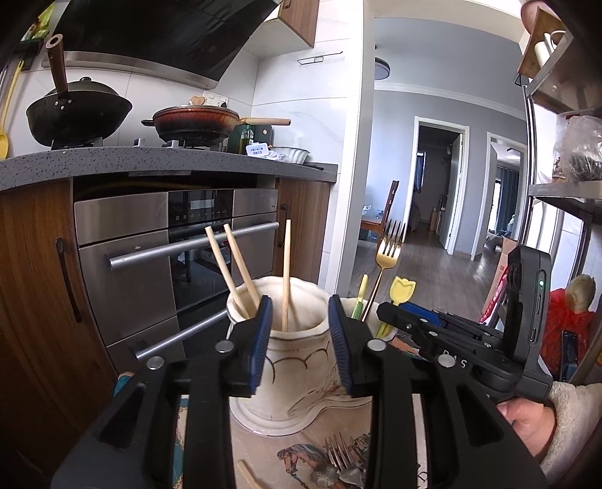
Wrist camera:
(1) the depth at the point at (436, 73), in m?
Solution: Approximately 2.14 metres.
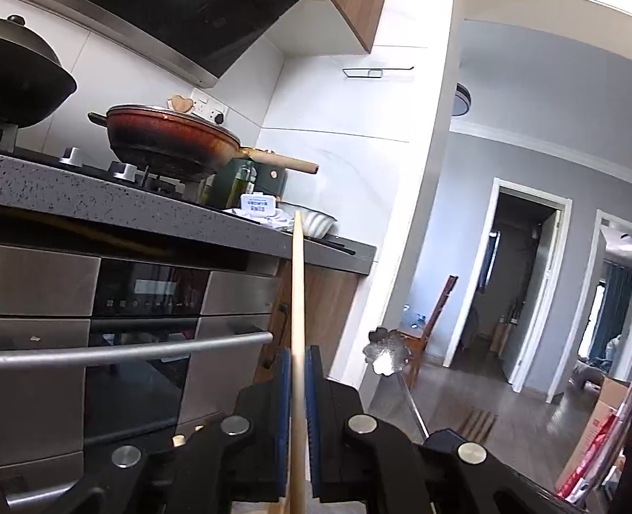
(2) the depth at the point at (148, 314), in m?
Solution: Approximately 0.43 metres.
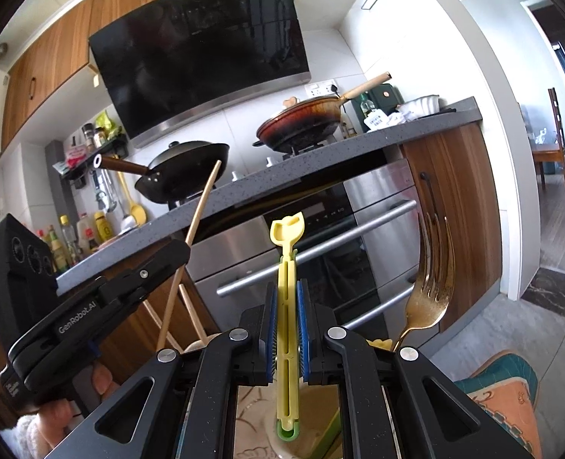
(3) the depth at the point at (99, 274), in m?
Solution: Approximately 0.43 metres.
